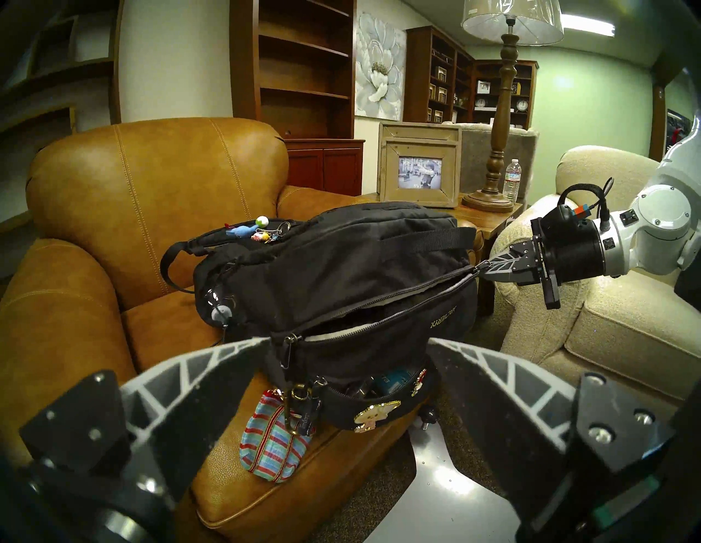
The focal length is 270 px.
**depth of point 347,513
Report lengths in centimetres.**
Approximately 60.4 cm

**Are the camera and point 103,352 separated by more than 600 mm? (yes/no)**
No

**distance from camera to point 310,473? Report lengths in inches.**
Approximately 12.5 in

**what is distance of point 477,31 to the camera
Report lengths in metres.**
Approximately 0.824 m

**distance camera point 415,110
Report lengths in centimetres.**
Approximately 292.6 cm

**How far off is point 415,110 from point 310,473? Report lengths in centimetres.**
Approximately 345.5 cm

